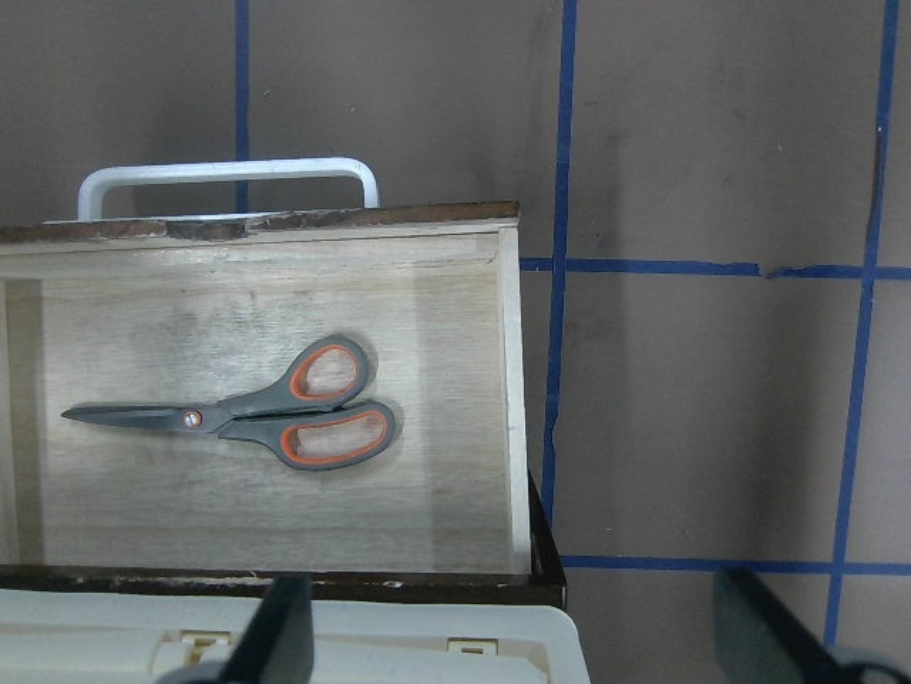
How far does the hand have to reach forward to get level with the scissors located at x=295, y=416?
Options: 23.8 cm | 16.2 cm
=> 23.8 cm
How far does the hand have to reach forward to get level with the white bar handle located at x=323, y=167?
Options: 24.9 cm | 98.6 cm | 49.5 cm | 12.5 cm
=> 24.9 cm
Estimate the left/right move needed to align the gripper with the scissors located at x=295, y=416.
Options: 11.1 cm to the left | 11.1 cm to the right
=> 11.1 cm to the left
how much do we shift the wrist sideways to center the fingers on the white bar handle located at x=323, y=167
Options: 9.3 cm to the left | 9.3 cm to the right
=> 9.3 cm to the left
